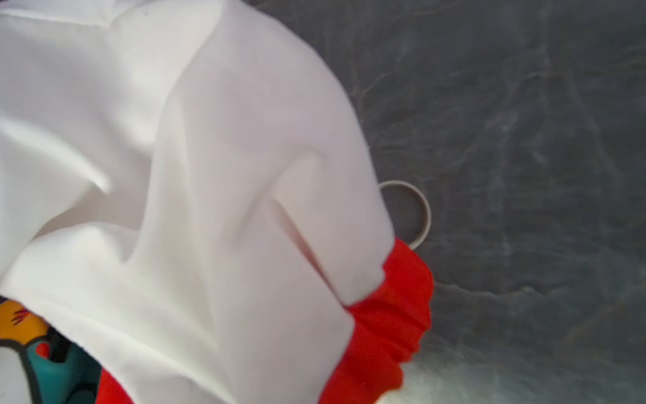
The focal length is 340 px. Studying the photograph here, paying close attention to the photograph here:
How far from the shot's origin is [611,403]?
100 mm

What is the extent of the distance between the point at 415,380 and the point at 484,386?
0.02m

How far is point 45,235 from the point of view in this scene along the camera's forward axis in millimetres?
98

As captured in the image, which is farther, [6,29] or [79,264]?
[6,29]

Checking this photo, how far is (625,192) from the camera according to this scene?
0.10m

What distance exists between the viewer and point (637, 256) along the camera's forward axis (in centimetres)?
9.6

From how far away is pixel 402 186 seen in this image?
0.11 meters

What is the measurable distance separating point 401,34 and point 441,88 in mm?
19

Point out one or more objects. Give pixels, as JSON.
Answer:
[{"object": "grey ring", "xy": [428, 220]}, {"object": "white sleeve", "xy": [147, 144]}]

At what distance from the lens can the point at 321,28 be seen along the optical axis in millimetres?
109

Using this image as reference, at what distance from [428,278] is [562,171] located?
42 mm

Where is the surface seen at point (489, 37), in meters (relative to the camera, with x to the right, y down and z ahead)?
(0.042, -0.040, 0.099)

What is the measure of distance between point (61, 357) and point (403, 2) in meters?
0.16

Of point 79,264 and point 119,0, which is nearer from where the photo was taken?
point 79,264

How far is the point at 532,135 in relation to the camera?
3.90 inches

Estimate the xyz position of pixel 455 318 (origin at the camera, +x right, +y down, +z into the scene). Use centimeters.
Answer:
(3.9, 3.3, 10.7)

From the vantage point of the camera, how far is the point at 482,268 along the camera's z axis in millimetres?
104
